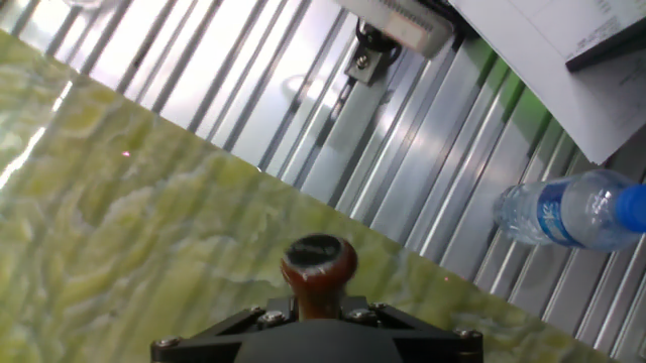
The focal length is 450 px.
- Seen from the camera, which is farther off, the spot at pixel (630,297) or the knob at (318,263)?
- the spot at pixel (630,297)
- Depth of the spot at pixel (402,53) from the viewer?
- around 47.7 cm
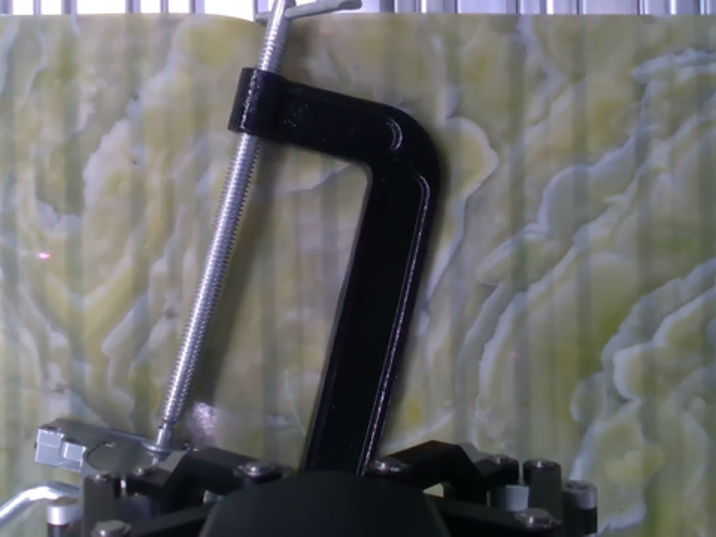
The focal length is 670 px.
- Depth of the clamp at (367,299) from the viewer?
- around 42.0 cm
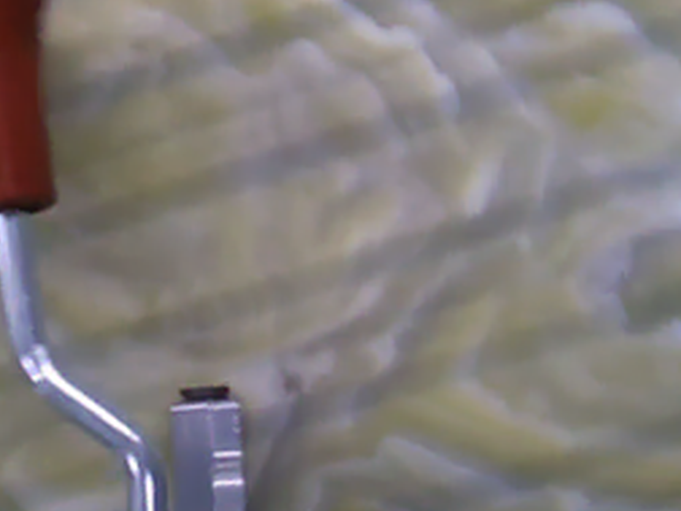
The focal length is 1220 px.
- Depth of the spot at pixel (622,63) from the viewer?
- around 40.2 cm
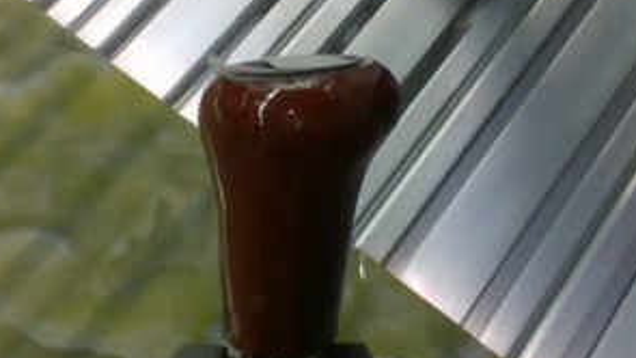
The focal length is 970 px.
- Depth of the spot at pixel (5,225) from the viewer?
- around 40.5 cm
